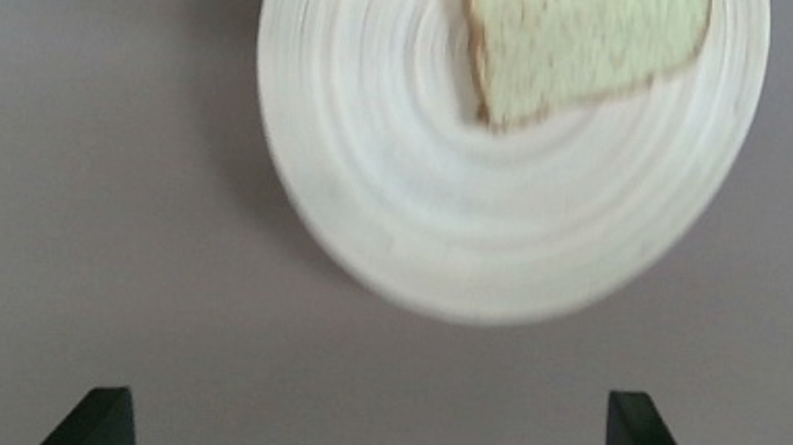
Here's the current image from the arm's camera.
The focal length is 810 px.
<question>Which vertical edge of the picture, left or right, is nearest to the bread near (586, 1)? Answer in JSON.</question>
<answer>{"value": "right"}</answer>
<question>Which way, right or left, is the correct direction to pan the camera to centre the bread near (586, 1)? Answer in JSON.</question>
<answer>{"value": "right"}</answer>
